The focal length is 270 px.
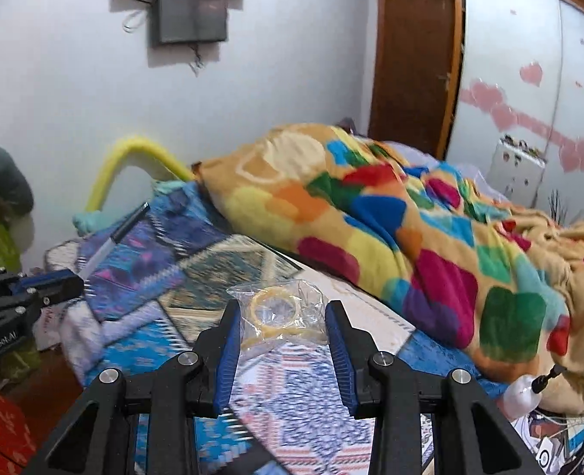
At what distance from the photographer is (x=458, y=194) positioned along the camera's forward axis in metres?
0.747

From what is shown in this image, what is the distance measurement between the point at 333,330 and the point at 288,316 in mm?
28

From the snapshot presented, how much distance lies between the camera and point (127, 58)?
797 mm

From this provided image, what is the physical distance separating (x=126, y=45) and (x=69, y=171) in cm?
60.3

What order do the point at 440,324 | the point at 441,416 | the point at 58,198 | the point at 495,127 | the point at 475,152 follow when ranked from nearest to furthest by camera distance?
the point at 441,416, the point at 440,324, the point at 58,198, the point at 495,127, the point at 475,152

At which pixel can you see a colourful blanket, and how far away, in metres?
(376,225), 0.531 metres

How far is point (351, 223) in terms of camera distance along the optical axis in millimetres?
537

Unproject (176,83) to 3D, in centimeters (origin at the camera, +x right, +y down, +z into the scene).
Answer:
(-55.3, -75.5, 105.7)

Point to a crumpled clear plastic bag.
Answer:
[281, 311]

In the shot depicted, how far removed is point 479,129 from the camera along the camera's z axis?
1447 mm

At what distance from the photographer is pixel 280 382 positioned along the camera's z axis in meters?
0.309

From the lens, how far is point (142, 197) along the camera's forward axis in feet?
3.876

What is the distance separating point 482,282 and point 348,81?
2380 millimetres

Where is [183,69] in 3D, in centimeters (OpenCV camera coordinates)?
(-52.2, -83.3, 104.2)

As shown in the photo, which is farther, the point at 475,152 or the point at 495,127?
the point at 475,152

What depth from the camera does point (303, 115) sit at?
6.274 ft

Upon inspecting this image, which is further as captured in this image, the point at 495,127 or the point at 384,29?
the point at 384,29

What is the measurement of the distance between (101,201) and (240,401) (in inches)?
44.49

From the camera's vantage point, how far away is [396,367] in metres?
0.068
